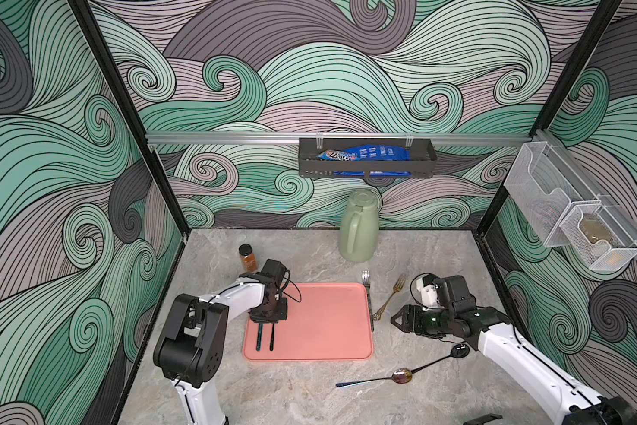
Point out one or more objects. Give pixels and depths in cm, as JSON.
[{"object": "iridescent gold spoon", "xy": [402, 375], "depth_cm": 84.9}, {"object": "green plastic pitcher", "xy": [358, 239], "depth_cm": 102.8}]
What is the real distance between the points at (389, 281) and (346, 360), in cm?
32.2
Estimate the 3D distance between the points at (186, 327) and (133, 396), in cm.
46.9
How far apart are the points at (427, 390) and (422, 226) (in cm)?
65.5
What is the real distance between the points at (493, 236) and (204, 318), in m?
1.116
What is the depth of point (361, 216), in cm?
97.6
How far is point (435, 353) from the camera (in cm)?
91.4
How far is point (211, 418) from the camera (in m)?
0.608
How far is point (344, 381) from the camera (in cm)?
86.2
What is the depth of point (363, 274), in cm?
107.7
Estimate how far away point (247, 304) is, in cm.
64.9
